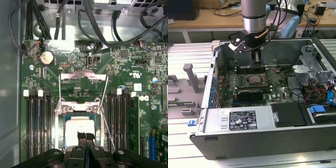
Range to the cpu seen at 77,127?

about 8.1 inches

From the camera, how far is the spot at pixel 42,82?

about 8.4 inches

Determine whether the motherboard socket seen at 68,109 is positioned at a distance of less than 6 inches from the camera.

no

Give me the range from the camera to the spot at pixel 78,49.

about 8.8 inches

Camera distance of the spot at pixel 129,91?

about 8.4 inches

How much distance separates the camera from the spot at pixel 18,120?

about 7.9 inches

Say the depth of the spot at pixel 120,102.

about 8.7 inches

